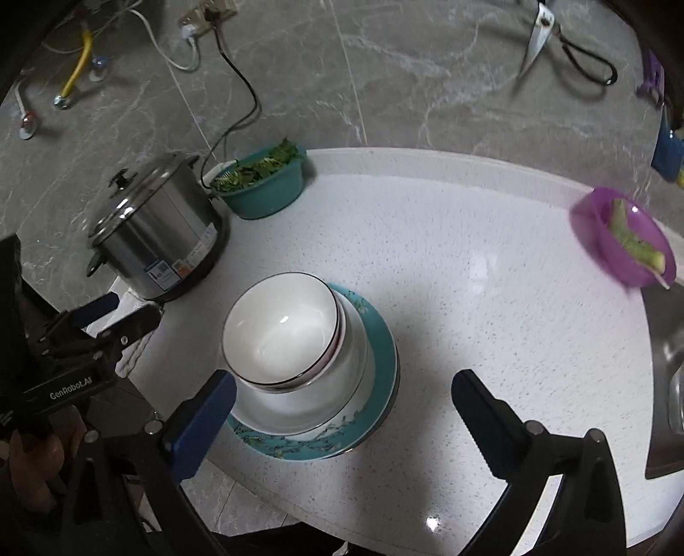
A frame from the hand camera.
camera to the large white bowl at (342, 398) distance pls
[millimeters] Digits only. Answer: 211
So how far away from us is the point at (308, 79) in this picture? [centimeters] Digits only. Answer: 37.6
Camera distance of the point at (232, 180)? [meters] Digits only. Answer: 0.489
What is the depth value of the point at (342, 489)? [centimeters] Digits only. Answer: 21.3
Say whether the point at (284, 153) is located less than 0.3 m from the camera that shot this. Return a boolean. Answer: False
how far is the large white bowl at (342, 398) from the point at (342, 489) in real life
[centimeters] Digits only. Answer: 11.2
